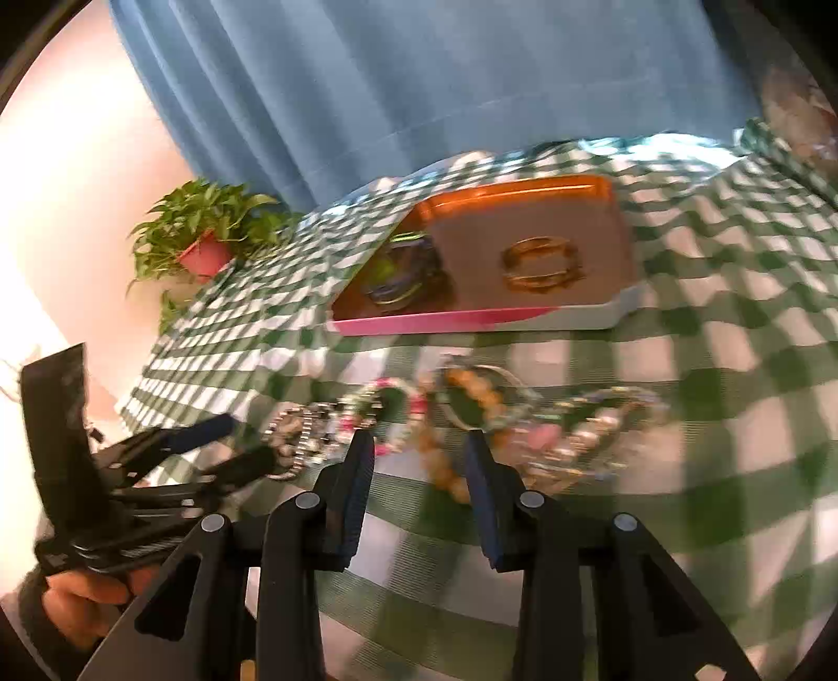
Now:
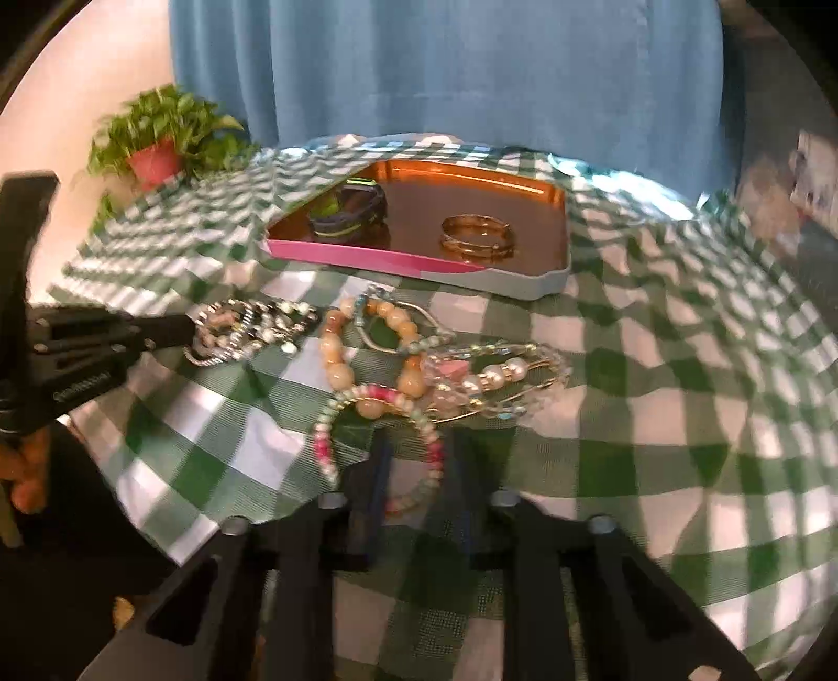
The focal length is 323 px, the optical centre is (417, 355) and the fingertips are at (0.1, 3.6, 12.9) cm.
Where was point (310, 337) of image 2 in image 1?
[394, 424]
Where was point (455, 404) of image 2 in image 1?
[553, 479]
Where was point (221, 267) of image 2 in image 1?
[294, 357]
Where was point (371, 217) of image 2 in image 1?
[428, 272]
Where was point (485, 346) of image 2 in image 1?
[572, 399]
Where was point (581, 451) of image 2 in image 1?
[687, 502]
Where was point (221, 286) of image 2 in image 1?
[298, 378]
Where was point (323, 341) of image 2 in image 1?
[411, 426]
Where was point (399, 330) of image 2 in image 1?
[482, 401]
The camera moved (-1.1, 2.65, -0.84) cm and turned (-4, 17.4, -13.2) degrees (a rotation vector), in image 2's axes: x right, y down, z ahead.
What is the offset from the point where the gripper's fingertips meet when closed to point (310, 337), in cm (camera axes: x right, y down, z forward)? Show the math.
In image 1: (394, 424)
Lens distortion: small
Corrected for the turn = (394, 424) rotated by (4, -17.4, 13.2) degrees = (278, 386)
Parallax in y = 386 - 337 = 49 px
Pixels from centre = 386 - 355 = 31 px
Depth = (focal length * move down - pixels from centre * move ahead) / parallax = (323 * 2.65 - 31 * (-0.84)) / 49 = (855.95 - (-26.04)) / 49 = 881.99 / 49 = 18.0 cm
Right of the camera: about -6.2 cm
Down from the camera: about -1.1 cm
From the fingertips = (right, down, depth) - fingertips = (-6.2, -1.1, 18.0) - (0.1, 3.6, 12.9) = (-6.3, -4.7, 5.1) cm
Between the fingers? no
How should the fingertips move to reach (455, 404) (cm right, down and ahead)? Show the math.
In image 1: (553, 479)
Lens distortion: too large to triangulate
Depth by eye: about 13.9 cm
Right of the camera = (x - centre x) * depth / focal length = (455 - 417) * 13.9 / 323 = 1.6 cm
Down from the camera = (y - centre y) * depth / focal length = (404 - 355) * 13.9 / 323 = 2.1 cm
From the fingertips = (right, down, depth) - fingertips = (1.6, 2.1, 13.9) - (0.1, 3.6, 12.9) = (1.5, -1.5, 1.0) cm
Between the fingers? maybe
